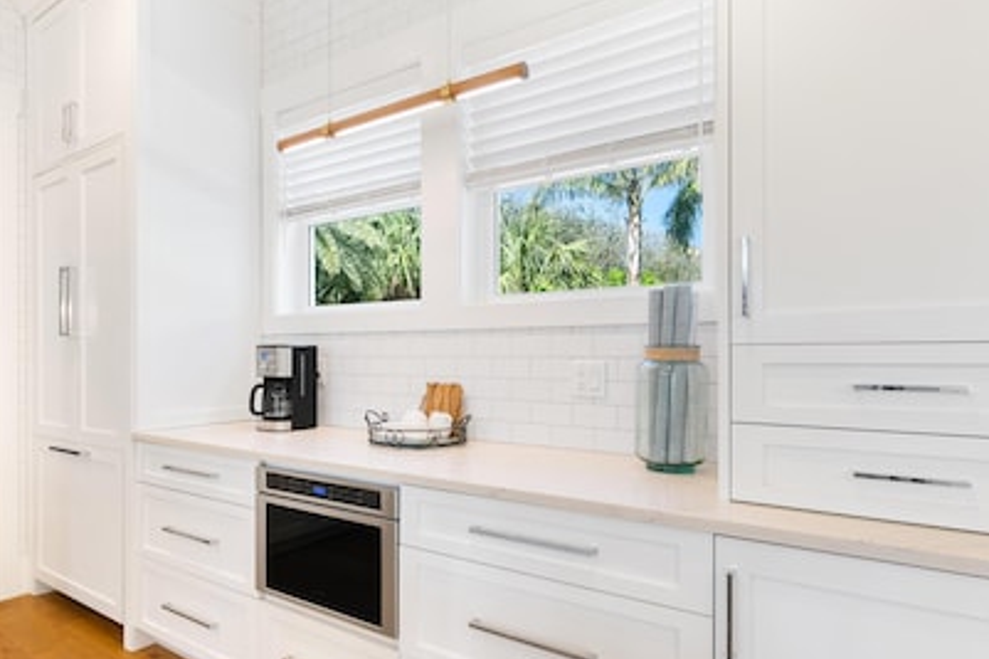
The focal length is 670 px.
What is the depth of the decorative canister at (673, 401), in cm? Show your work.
Endpoints: (675, 346), (673, 473)
Real size ~ 34.2 cm
Size in pixels = sqrt((675 - 673)**2 + (473 - 346)**2) = 127 px
Distance = focal length * real size / size in pixels = 670 * 34.2 / 127 = 180.4 cm
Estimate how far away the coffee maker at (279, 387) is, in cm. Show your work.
Endpoints: (283, 344), (283, 428)
Real size ~ 35.1 cm
Size in pixels = 428 - 344 = 84 px
Distance = focal length * real size / size in pixels = 670 * 35.1 / 84 = 280.0 cm
